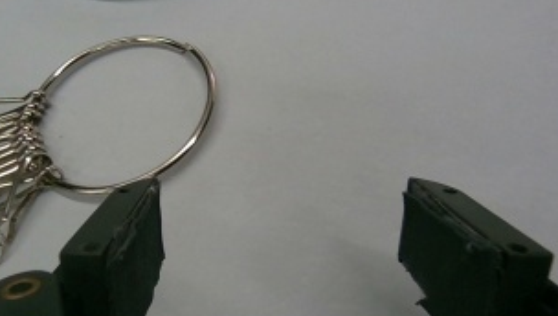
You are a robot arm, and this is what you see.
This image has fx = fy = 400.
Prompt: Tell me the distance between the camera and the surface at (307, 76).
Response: The surface at (307, 76) has a depth from the camera of 17.1 cm.

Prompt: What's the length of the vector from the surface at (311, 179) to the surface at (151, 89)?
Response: The straight-line distance between the surface at (311, 179) and the surface at (151, 89) is 8.6 cm.

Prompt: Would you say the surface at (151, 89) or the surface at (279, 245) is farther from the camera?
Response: Of the surface at (151, 89) and the surface at (279, 245), the more remote from the camera is the surface at (151, 89).

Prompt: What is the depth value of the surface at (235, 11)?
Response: As far as I can tell, the surface at (235, 11) is 19.9 cm from the camera.

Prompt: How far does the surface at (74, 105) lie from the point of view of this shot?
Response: From the viewpoint of this photo, the surface at (74, 105) is 17.8 cm away.

